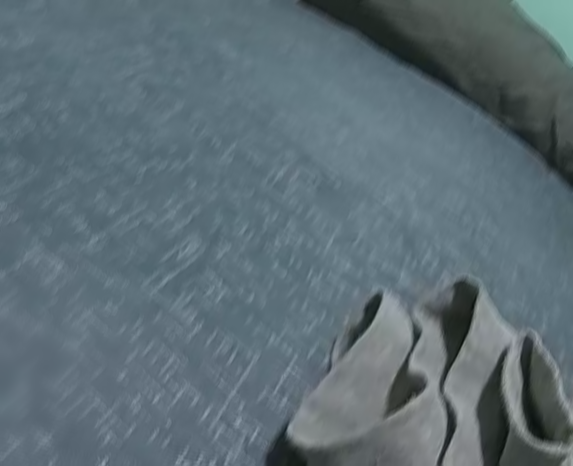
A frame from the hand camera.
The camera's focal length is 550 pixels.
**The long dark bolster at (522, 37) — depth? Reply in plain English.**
Somewhere near 0.84 m.

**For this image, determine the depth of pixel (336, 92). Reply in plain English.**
The depth is 0.57 m.

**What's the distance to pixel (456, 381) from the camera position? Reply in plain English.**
It's about 0.20 m away.

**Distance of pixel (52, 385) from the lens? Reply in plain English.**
It's roughly 0.17 m from the lens.

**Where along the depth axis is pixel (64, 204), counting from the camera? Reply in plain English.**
That's 0.24 m.

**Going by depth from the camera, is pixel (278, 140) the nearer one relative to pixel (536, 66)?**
yep

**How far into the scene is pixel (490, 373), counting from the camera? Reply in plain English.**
0.20 m, roughly.

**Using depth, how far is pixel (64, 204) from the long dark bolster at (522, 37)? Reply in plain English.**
About 0.85 m apart.

